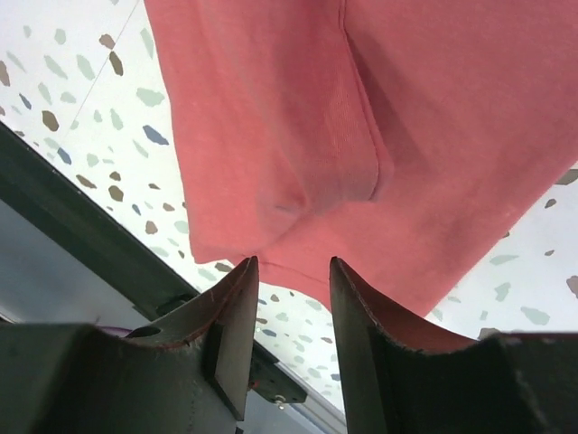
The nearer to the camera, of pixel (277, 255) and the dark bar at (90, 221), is pixel (277, 255).
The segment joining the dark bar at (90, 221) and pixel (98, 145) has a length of 10.4 cm.
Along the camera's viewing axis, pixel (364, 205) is 20.9 cm out.
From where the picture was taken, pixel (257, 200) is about 22.8 cm away.
